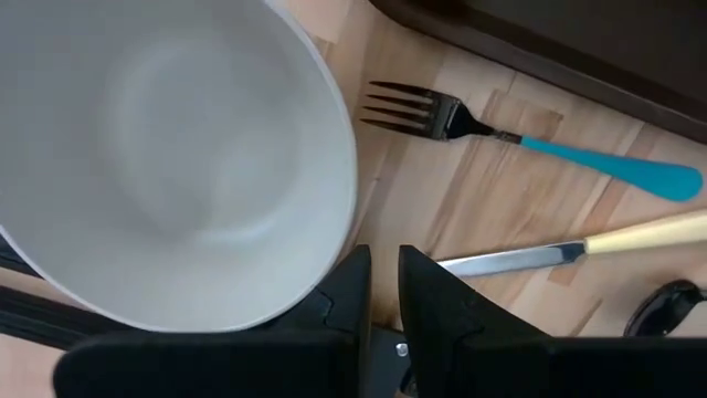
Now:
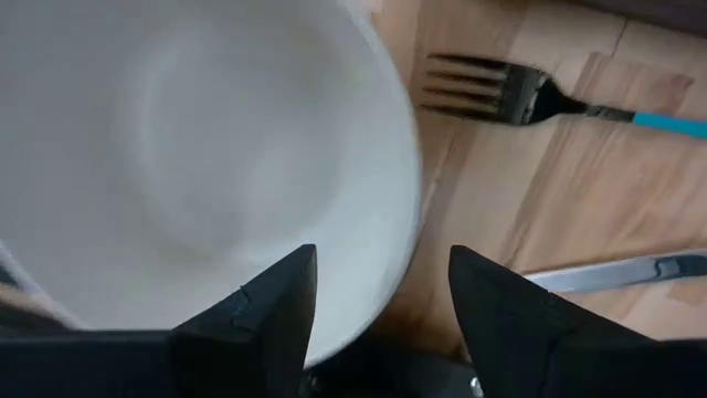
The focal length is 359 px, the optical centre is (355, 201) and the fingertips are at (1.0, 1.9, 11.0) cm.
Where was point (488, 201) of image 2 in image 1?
[416, 198]
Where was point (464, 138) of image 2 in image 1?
[398, 147]
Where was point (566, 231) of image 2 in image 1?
[475, 225]
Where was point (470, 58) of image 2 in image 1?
[404, 85]
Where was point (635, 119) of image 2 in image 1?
[522, 142]
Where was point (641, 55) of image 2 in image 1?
[526, 95]
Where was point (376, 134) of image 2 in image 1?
[326, 139]
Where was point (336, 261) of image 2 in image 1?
[291, 241]
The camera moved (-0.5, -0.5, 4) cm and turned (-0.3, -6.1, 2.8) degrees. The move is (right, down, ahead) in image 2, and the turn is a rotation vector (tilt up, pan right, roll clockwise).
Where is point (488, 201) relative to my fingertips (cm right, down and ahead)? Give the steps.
Same point in image 1: (416, 198)
Lens distortion: small
Corrected for the turn = (416, 198) rotated by (0.3, 6.1, -2.8) degrees = (456, 192)
Disparity in x = 456 - 488 = -32 px
Pixels from centre = 456 - 355 = 101 px
Depth = (focal length × move right - pixels from centre × move ahead) / disparity = (359 × (-0.5) - 101 × 4) / (-32) = (-179.5 - 404) / (-32) = -583.5 / (-32) = 18.2 cm
Right of the camera = (x - centre x) × depth / focal length = (488 - 355) × 18.2 / 359 = 6.7 cm
Down from the camera = (y - centre y) × depth / focal length = (201 - 201) × 18.2 / 359 = 0.0 cm
From the fingertips = (right, down, depth) - fingertips = (6.7, 0.0, 18.2) - (1.0, 1.9, 11.0) = (5.7, -1.9, 7.2) cm
Between the fingers? no
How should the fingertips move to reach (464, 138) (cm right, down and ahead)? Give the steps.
Same point in image 1: (398, 147)
Lens distortion: small
Corrected for the turn = (398, 147) rotated by (0.3, 6.1, -2.8) degrees = (435, 141)
Disparity in x = 435 - 464 = -29 px
Pixels from centre = 435 - 355 = 80 px
Depth = (focal length × move right - pixels from centre × move ahead) / disparity = (359 × (-0.5) - 80 × 4) / (-29) = (-179.5 - 320) / (-29) = -499.5 / (-29) = 17.2 cm
Right of the camera = (x - centre x) × depth / focal length = (464 - 355) × 17.2 / 359 = 5.2 cm
Down from the camera = (y - centre y) × depth / focal length = (138 - 201) × 17.2 / 359 = -3.0 cm
From the fingertips = (right, down, depth) - fingertips = (5.2, -3.0, 17.2) - (1.0, 1.9, 11.0) = (4.2, -4.9, 6.2) cm
Between the fingers? no
